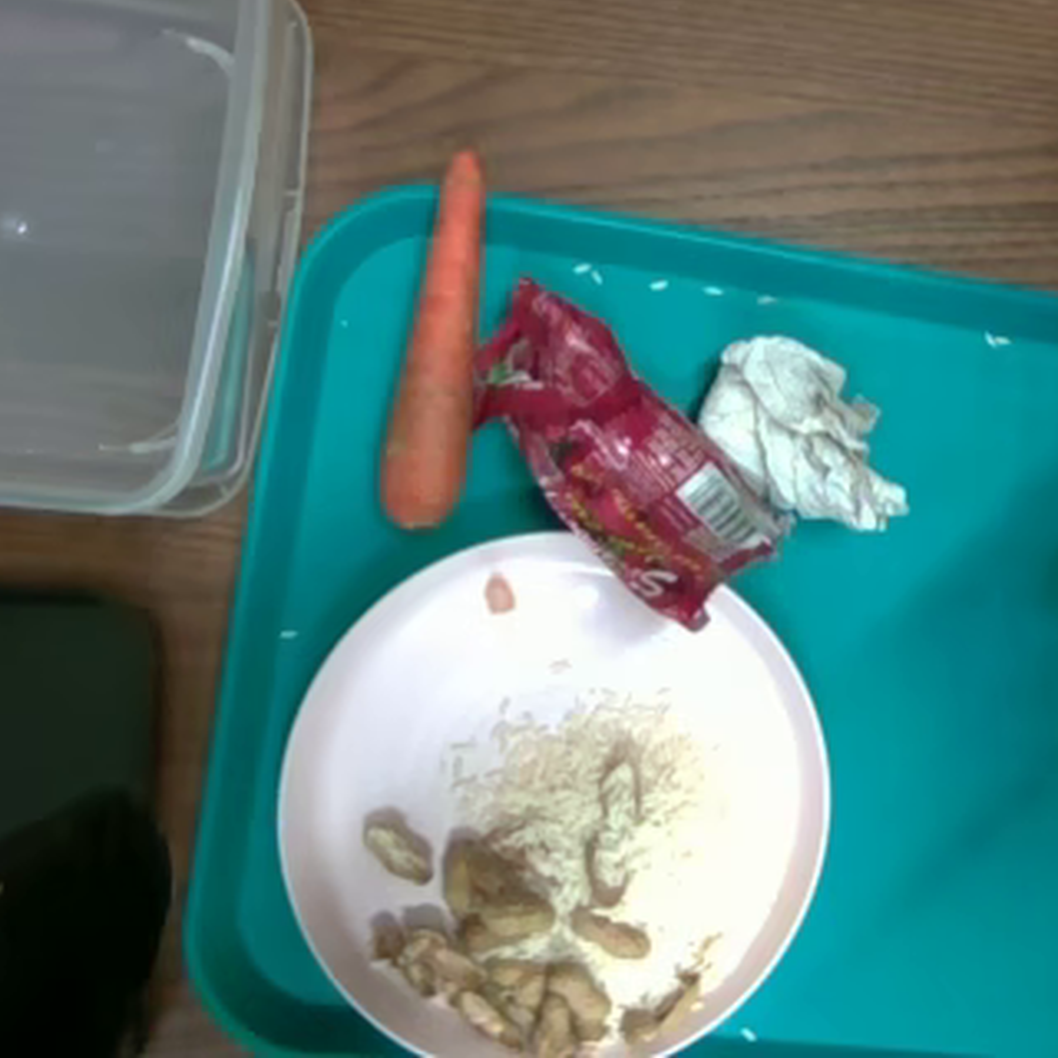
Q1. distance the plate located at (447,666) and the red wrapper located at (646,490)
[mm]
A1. 93

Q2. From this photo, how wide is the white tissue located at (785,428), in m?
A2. 0.04

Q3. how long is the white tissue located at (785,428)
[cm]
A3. 8

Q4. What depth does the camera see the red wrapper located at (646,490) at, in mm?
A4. 372

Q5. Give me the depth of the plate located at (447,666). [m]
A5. 0.38

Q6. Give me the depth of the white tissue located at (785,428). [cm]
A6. 36

